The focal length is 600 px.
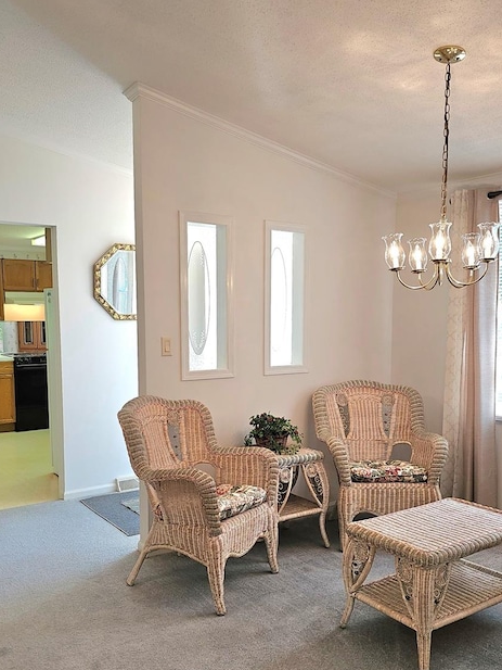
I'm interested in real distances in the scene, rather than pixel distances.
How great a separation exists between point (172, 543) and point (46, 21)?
8.62 feet

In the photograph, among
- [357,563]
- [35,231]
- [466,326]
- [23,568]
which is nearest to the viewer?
[357,563]

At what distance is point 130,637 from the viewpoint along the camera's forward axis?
2565 millimetres

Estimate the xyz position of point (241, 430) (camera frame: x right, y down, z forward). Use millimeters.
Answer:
(-66, 634, 3951)

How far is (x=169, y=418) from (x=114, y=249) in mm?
2016

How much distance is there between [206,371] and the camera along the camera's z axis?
379 cm

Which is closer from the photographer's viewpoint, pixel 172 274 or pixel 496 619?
pixel 496 619

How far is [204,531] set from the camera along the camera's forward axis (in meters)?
2.88

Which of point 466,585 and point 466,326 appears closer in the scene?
point 466,585

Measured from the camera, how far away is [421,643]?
2.33 metres

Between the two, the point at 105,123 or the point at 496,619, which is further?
the point at 105,123

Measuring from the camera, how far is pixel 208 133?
3.79m

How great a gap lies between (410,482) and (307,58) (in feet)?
7.68

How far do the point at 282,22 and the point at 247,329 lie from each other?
188 cm

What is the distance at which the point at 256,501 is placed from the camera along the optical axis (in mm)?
3158

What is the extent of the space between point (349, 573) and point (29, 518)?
2.59 meters

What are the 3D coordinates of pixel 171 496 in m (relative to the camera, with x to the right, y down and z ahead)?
(-0.40, 0.81, 2.97)

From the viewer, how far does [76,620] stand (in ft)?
8.91

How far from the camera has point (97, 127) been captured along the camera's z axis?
13.8ft

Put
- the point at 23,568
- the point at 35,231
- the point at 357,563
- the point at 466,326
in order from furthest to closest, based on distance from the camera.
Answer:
1. the point at 35,231
2. the point at 466,326
3. the point at 23,568
4. the point at 357,563

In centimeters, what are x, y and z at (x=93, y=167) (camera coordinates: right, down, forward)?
(-127, -134, 491)

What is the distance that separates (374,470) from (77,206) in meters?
3.06

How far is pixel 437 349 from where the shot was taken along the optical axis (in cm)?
452
